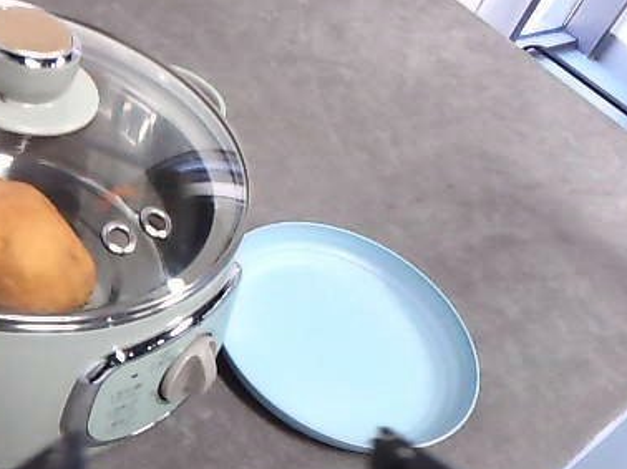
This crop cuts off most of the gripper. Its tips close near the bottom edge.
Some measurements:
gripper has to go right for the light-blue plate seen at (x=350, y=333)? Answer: Yep
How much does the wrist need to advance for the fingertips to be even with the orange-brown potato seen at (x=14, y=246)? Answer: 24.0cm
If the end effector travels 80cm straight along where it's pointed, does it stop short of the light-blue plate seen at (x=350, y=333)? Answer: Nope
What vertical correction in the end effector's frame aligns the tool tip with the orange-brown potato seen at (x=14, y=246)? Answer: Down by 3.1cm
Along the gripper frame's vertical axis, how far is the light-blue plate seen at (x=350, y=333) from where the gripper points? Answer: Down by 13.9cm
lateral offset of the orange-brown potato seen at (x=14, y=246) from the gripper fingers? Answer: Left by 10.5cm
